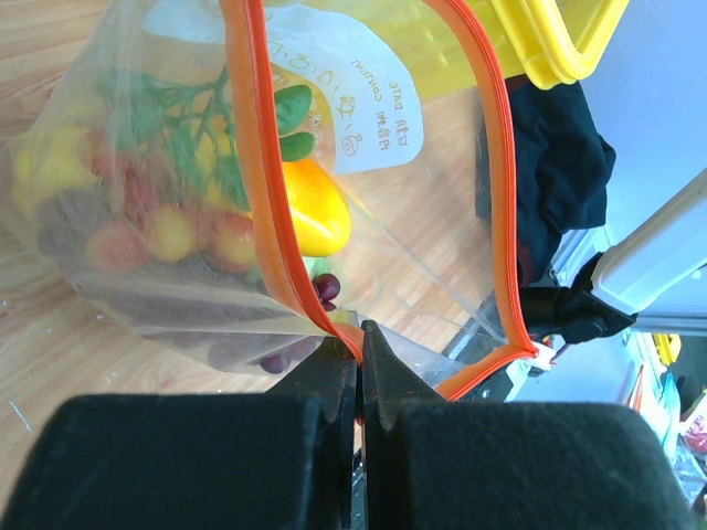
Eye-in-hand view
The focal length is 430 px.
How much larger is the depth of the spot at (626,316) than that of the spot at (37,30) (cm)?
My estimate is 17.7 cm.

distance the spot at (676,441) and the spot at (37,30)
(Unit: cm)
Looks like 124.1 cm.

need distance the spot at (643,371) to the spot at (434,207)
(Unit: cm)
Looks like 63.9 cm.

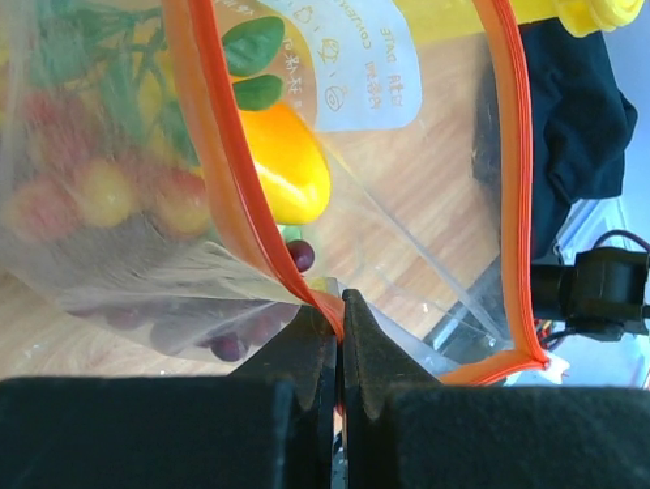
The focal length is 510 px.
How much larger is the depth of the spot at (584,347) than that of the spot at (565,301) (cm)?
My estimate is 17.3 cm.

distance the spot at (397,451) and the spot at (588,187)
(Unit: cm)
Looks like 58.6 cm.

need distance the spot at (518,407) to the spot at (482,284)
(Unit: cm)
Looks like 54.3 cm.

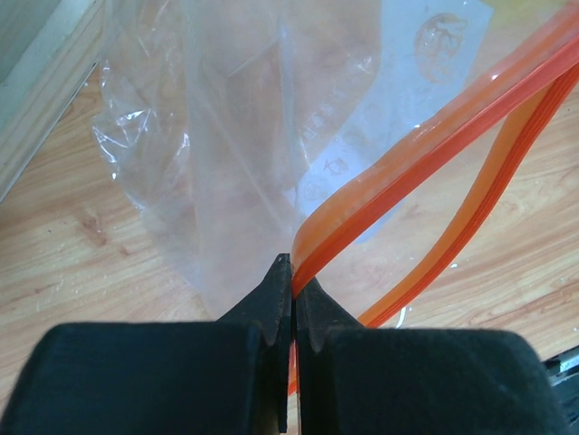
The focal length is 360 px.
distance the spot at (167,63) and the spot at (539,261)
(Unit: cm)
Looks like 40.4 cm.

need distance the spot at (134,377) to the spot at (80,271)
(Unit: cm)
Looks like 31.3 cm.

